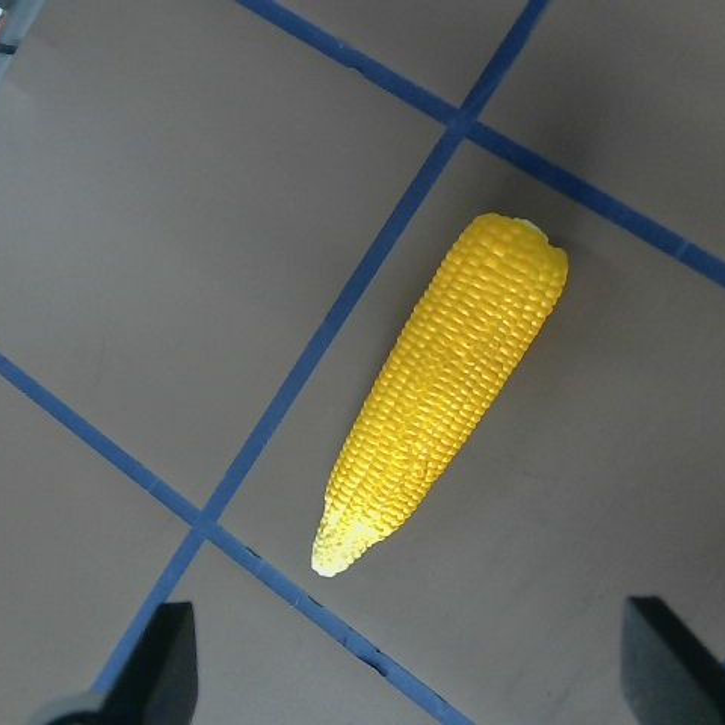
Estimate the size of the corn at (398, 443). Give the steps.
Actual size ≈ 18.1 cm
Edges: (318, 572), (534, 226)
Size in the image = sqrt((534 - 318)^2 + (572 - 226)^2) = 408 px
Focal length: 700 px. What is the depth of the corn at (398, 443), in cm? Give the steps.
Depth = focal length * actual size / size in the image = 700 * 18.1 / 408 = 31.1 cm
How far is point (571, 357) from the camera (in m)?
0.323
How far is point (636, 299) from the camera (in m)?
0.316
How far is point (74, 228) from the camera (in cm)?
37.9
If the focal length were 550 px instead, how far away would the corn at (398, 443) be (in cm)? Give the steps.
Depth = focal length * actual size / size in the image = 550 * 18.1 / 408 = 24.4 cm
